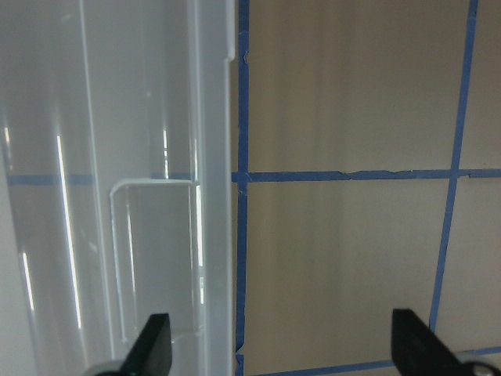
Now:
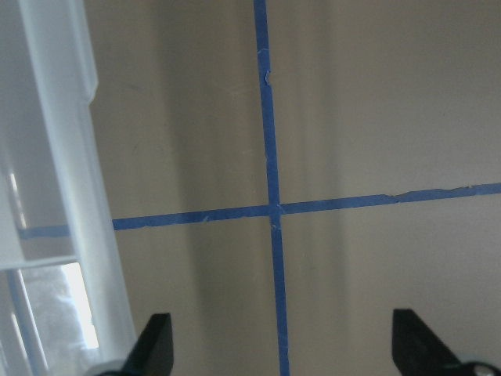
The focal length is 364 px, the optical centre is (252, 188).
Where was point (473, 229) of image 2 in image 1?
[412, 208]
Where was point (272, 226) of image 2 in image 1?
[240, 192]
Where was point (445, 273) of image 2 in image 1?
[386, 245]
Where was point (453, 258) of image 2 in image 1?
[394, 232]
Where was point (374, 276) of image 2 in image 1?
[325, 243]
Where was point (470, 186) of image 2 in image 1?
[412, 171]
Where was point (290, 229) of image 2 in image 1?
[254, 195]
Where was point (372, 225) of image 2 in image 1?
[326, 198]
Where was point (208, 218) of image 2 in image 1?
hidden
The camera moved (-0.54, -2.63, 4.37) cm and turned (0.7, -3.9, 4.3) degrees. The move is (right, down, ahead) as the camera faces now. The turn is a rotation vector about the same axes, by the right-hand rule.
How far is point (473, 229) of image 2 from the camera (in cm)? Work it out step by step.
Match in image 1: (412, 208)
Lens distortion: small
With the camera's turn undone = (412, 208) rotated by (-0.7, 3.9, -4.3) degrees = (444, 200)
Shift in x = 444 - 473 = -29 px
Pixels from centre = 444 - 252 = 192 px
Depth = (focal length × move right - pixels from centre × move ahead) / shift = (364 × (-0.54) - 192 × 4.37) / (-29) = (-196.56 - 839.04) / (-29) = -1035.6 / (-29) = 35.7 cm
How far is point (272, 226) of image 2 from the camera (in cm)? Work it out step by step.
Match in image 1: (240, 192)
Lens distortion: small
With the camera's turn undone = (240, 192) rotated by (-0.7, 3.9, -4.3) degrees = (265, 196)
Shift in y = 196 - 226 = -30 px
Pixels from centre = 196 - 188 = 8 px
Depth = (focal length × move down - pixels from centre × move ahead) / shift = (364 × (-2.63) - 8 × 4.37) / (-30) = (-957.32 - 34.96) / (-30) = -992.28 / (-30) = 33.1 cm
